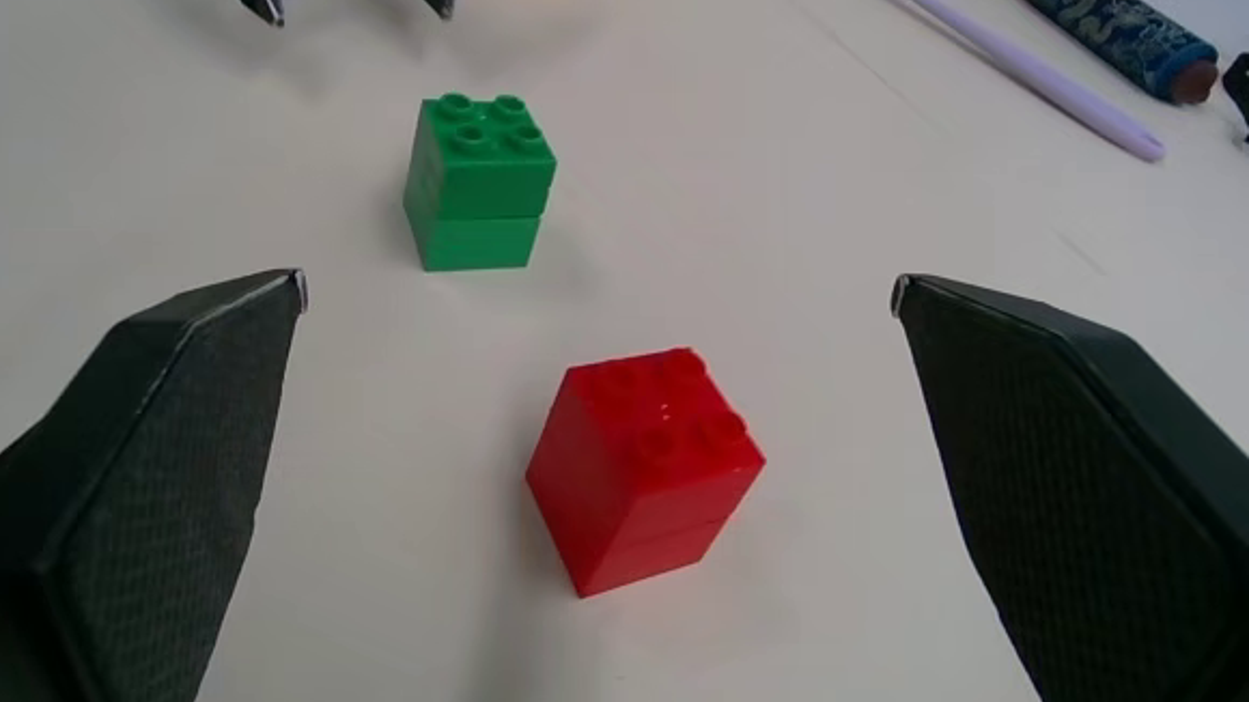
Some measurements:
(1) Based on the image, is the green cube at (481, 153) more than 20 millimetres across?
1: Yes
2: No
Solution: 1
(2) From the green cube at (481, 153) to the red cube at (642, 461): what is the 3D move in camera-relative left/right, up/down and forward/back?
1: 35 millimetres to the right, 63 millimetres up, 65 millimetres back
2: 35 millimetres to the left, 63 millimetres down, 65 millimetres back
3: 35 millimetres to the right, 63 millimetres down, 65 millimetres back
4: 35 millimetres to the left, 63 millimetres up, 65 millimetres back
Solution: 3
